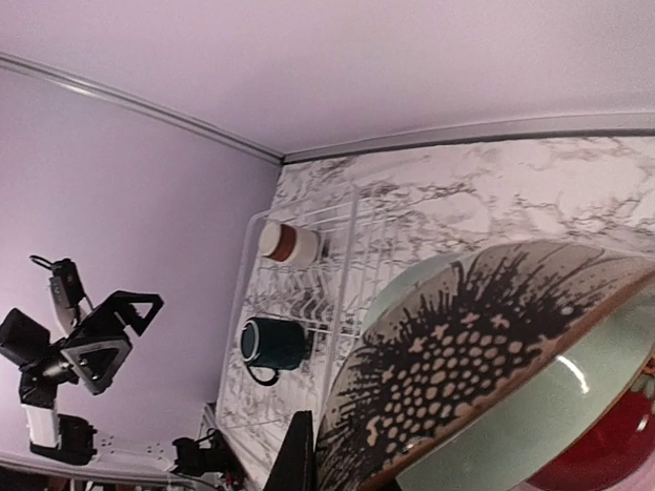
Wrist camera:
Prompt: Under 1 inch from the camera, the bowl located at (494, 393)? Answer in JSON.
Response: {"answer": false}

Prompt: i need the depth for pixel (289, 338)
I need it in inches. Answer in JSON.
Response: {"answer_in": 23.1}

Prompt: Depth difference? pixel (193, 99) vs. pixel (61, 417). I need it in inches. Answer in JSON.
Response: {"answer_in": 7.6}

